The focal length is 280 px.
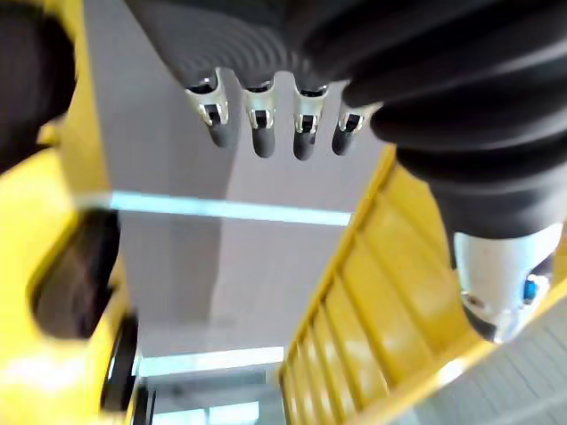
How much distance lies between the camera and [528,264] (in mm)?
80

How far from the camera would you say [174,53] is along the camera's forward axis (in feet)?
0.294

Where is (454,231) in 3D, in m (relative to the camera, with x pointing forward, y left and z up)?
(0.096, -0.059, -0.007)

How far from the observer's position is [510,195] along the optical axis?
2.57 inches

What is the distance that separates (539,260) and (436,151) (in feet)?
0.160

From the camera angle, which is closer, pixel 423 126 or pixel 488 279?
pixel 423 126

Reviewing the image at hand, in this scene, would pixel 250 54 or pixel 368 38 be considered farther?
pixel 250 54

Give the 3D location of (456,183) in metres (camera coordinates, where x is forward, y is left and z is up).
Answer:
(0.066, -0.040, 0.007)

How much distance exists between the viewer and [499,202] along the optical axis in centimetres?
6.7

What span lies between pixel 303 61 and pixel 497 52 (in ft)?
0.122

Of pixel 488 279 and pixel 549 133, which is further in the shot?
pixel 488 279

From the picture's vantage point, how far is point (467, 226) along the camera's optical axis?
0.274ft

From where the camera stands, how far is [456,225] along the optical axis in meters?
0.089

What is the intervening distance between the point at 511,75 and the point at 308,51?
38 mm

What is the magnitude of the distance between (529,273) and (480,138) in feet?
0.184

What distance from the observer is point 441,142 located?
0.200 feet

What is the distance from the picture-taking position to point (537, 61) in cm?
4.4
